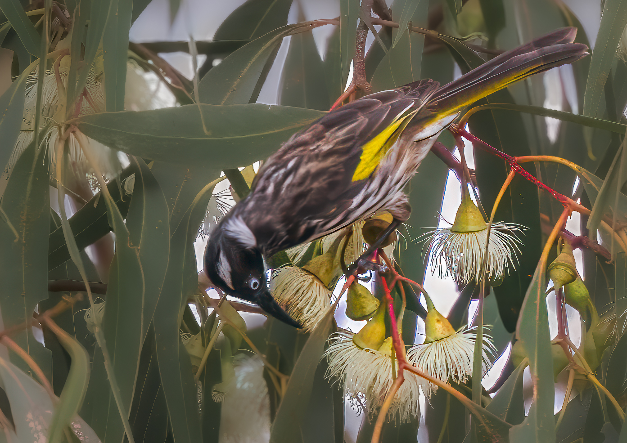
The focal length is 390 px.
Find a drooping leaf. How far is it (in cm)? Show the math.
Position in the image: (190, 136)
Endpoints: (86, 135), (323, 114)
Span in the image = √((323 - 86)² + (135 - 114)²) = 238 px
Real span ≈ 8.5 cm
Depth = focal length · real span / span in the image = 390 · 8.5 / 238 = 13.9 cm
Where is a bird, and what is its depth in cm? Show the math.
Position in the image: (355, 165)
Endpoints: (204, 269), (574, 27)
Span in the image = √((574 - 204)² + (269 - 27)²) = 442 px
Real span ≈ 15.9 cm
Depth = focal length · real span / span in the image = 390 · 15.9 / 442 = 14.0 cm
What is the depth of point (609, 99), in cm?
15.8
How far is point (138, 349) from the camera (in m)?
0.146
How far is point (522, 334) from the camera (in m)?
0.155
